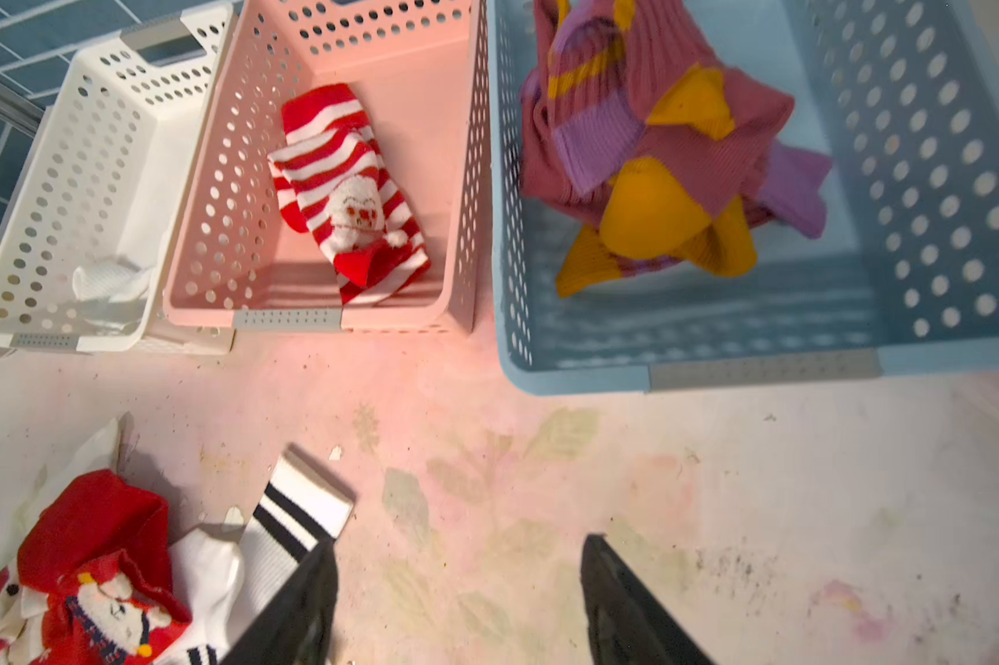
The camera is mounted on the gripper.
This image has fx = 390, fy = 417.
Forward distance along the gripper's pointing direction, fingertips to the blue basket at <873, 300> in centimeters? Number only. 15
Which way is the blue basket at <873, 300>, left or right of the gripper jaws? right
